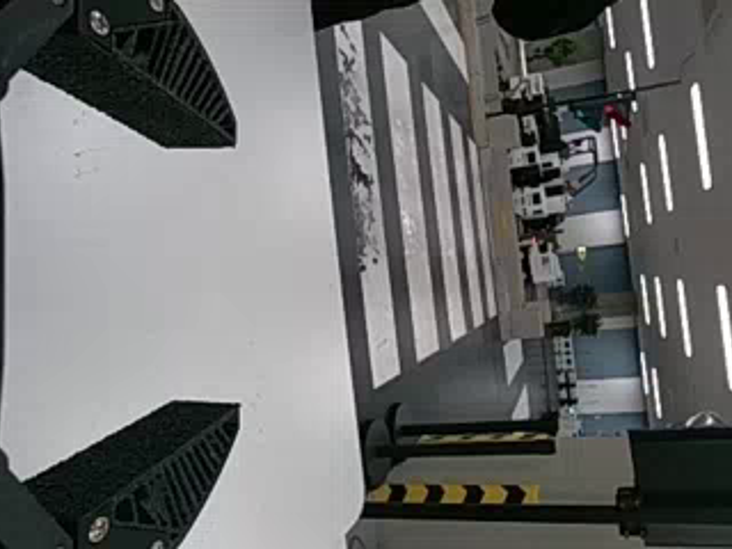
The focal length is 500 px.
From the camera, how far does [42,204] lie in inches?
13.67

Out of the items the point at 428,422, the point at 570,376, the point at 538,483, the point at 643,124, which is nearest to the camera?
the point at 538,483

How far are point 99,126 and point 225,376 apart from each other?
0.234 metres

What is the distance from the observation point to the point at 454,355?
13.670 ft

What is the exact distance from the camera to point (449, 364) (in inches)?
156.83

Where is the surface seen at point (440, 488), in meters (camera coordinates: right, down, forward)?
(0.363, 1.036, 2.375)

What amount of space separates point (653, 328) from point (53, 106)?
41.100 ft

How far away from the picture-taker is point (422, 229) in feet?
12.254

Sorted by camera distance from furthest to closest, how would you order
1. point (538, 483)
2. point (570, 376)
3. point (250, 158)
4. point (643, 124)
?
point (570, 376), point (643, 124), point (538, 483), point (250, 158)

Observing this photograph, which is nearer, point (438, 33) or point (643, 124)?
point (438, 33)

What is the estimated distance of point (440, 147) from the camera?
454.3 cm

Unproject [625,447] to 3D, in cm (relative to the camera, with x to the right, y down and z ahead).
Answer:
(139.9, 93.4, 253.6)

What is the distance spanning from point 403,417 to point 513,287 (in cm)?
474.2

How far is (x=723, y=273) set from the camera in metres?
5.257

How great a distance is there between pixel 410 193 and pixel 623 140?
10703 mm

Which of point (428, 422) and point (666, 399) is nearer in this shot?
point (428, 422)

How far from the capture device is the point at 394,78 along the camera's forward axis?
11.540 feet

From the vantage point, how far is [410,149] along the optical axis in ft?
12.055

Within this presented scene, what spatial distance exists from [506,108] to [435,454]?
579.7 cm

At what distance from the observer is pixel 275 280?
1.882 ft

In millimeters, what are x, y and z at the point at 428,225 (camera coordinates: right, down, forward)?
(508, -391, 3925)

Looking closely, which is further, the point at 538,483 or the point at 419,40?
the point at 419,40

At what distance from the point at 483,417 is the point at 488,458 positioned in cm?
231.7
